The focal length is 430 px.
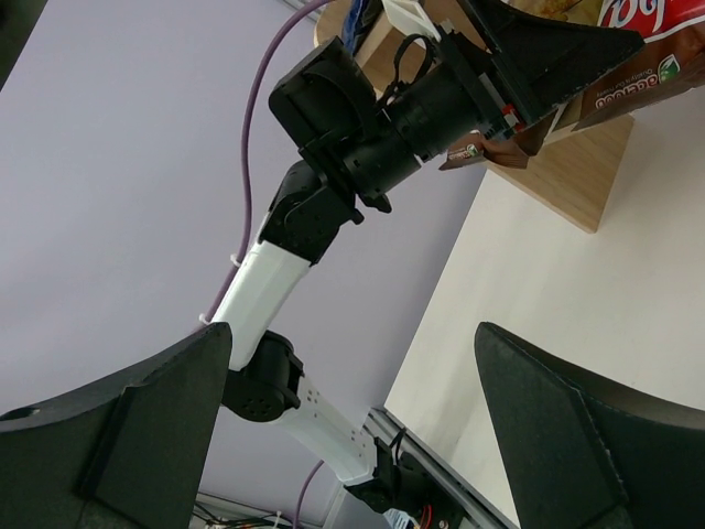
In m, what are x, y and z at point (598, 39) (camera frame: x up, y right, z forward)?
(0.145, 0.153, 0.269)

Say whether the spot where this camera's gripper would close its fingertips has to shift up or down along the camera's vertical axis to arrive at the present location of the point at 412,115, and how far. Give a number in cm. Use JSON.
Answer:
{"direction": "up", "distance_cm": 13.4}

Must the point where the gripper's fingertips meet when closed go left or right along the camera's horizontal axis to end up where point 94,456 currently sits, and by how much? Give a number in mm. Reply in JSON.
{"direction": "left", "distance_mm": 42}

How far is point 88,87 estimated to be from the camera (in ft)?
2.604

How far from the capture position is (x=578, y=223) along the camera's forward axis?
61.9cm

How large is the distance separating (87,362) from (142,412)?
0.885 m

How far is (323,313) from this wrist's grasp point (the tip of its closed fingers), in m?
0.809

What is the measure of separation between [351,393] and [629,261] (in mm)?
634

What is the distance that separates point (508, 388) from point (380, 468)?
0.581 meters

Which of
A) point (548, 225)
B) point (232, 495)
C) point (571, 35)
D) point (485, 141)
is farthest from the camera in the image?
point (232, 495)

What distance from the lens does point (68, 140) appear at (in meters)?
0.789

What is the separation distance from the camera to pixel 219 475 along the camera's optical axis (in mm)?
898

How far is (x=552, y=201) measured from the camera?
601 mm

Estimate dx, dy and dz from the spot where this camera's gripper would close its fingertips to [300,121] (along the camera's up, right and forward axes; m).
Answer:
(0.130, -0.041, 0.173)

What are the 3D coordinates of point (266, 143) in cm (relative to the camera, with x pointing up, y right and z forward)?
(26.1, -18.9, 89.5)

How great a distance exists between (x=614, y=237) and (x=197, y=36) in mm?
830

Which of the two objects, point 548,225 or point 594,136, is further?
point 548,225

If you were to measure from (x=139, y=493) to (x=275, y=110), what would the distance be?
0.284 metres

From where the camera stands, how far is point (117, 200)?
81.9 cm

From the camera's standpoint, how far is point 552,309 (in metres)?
0.639

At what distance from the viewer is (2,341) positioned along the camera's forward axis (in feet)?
2.549

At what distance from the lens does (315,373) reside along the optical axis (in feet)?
3.129

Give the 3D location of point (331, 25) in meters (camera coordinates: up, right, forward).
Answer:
(0.283, -0.030, 0.497)

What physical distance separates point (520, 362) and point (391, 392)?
89.3 cm

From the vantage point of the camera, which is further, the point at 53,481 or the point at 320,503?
the point at 320,503

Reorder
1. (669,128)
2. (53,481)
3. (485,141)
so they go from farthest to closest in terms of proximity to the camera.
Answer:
(669,128), (485,141), (53,481)

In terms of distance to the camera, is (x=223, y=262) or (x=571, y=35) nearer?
(x=571, y=35)
